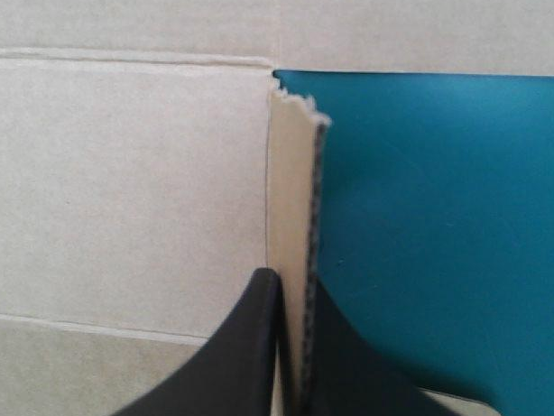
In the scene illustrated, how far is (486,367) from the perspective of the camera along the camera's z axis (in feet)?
0.574

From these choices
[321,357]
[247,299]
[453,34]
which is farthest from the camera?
[453,34]

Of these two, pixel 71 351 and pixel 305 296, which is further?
pixel 71 351

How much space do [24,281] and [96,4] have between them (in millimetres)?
118

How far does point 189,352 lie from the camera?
0.631ft

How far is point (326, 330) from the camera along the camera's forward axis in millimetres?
88

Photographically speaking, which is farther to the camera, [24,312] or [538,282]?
[24,312]

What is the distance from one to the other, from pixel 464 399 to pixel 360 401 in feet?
0.462

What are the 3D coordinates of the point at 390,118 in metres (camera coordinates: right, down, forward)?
(0.036, -0.028, 0.139)

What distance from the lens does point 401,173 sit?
14.7cm

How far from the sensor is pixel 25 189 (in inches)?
6.77

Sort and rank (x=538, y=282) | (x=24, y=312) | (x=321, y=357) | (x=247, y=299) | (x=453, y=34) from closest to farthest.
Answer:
(x=321, y=357) → (x=247, y=299) → (x=453, y=34) → (x=538, y=282) → (x=24, y=312)

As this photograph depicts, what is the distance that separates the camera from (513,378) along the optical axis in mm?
175

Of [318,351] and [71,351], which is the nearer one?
[318,351]

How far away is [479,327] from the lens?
6.59 inches

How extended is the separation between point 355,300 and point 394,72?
0.278 feet

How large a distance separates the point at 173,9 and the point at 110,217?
0.264 ft

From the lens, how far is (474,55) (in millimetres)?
127

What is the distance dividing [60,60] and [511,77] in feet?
0.465

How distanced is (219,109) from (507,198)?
0.321ft

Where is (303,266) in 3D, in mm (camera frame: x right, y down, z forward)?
(6, 13, 97)

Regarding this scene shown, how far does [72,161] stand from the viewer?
0.535ft

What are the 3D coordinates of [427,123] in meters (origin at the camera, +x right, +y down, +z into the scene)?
(0.047, -0.027, 0.138)
